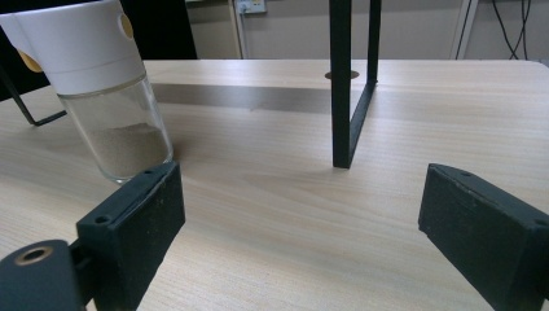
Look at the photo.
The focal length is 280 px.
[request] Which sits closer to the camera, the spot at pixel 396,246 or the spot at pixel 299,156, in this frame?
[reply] The spot at pixel 396,246 is closer.
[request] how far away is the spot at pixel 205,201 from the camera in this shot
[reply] Looks like 255 mm.
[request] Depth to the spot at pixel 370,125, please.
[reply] Approximately 348 mm.
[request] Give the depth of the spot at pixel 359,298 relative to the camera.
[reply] That's 166 mm.
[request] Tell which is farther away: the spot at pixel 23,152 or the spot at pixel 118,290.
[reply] The spot at pixel 23,152 is the more distant one.
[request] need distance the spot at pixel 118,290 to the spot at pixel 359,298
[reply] approx 145 mm
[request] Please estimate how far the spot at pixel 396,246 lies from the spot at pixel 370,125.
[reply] I'd say 188 mm.
